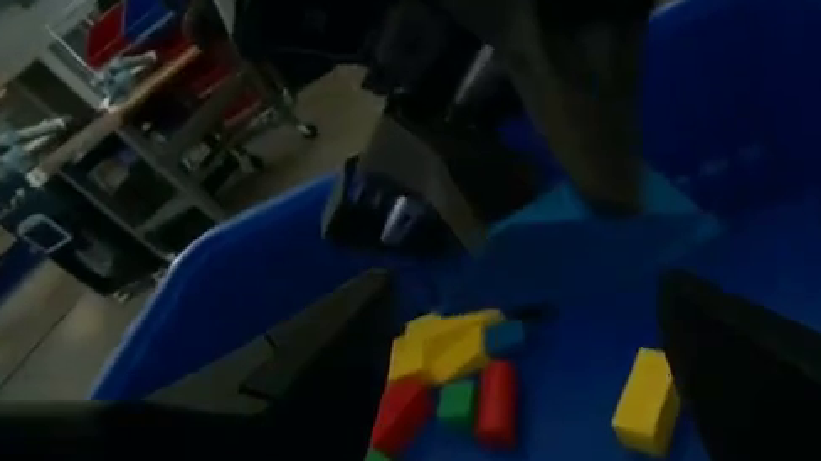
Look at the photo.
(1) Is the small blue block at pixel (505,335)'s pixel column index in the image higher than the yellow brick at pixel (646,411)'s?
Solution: No.
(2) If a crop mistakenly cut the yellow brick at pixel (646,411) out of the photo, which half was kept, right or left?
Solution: Left.
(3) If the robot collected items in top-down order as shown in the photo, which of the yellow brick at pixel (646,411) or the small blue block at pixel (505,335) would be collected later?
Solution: The yellow brick.
